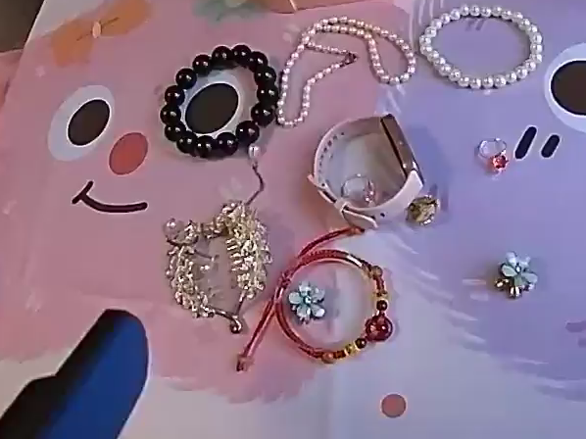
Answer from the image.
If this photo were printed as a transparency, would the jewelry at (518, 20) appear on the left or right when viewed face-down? Left
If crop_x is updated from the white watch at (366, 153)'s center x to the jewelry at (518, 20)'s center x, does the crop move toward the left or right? Right
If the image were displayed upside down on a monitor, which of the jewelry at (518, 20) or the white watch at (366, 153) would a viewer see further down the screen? The jewelry
